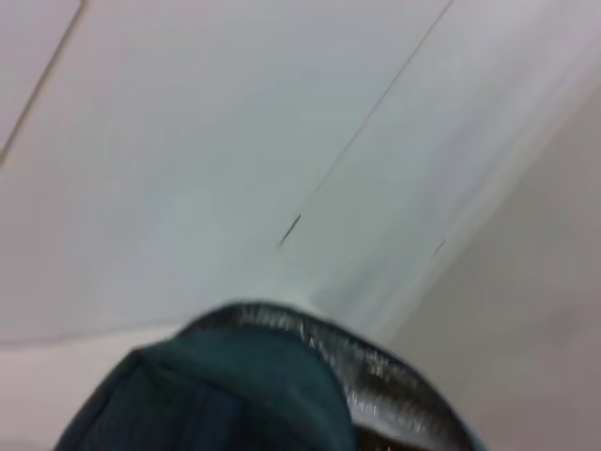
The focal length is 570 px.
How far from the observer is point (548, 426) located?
1.553 meters

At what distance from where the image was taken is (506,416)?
1595mm

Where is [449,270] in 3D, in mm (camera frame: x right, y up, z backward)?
(447, -120, -1663)

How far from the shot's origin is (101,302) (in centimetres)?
48.3

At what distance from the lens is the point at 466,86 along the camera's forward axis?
2.540 ft

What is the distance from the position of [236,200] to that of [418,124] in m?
0.314

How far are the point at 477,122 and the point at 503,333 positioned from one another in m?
0.875

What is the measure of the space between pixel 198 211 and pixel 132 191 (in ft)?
0.290

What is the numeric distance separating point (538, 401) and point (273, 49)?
1.452 meters

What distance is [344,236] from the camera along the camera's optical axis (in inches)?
32.10

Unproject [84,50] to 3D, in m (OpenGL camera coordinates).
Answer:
(-0.115, 0.098, -0.315)

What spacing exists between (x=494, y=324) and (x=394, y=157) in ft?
3.356

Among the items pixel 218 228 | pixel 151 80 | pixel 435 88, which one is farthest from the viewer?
pixel 435 88

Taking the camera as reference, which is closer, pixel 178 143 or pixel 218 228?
pixel 178 143

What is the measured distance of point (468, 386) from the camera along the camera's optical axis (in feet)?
5.365

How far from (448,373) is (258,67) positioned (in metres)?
1.419

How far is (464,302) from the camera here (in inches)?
64.76

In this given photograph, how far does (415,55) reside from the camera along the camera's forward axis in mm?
605

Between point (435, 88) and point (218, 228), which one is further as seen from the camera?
point (435, 88)

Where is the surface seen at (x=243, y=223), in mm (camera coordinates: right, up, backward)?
(-52, 6, -573)

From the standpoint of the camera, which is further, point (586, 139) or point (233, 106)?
point (586, 139)

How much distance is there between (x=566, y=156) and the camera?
1555mm

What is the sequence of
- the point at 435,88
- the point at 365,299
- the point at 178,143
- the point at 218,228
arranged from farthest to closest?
1. the point at 365,299
2. the point at 435,88
3. the point at 218,228
4. the point at 178,143
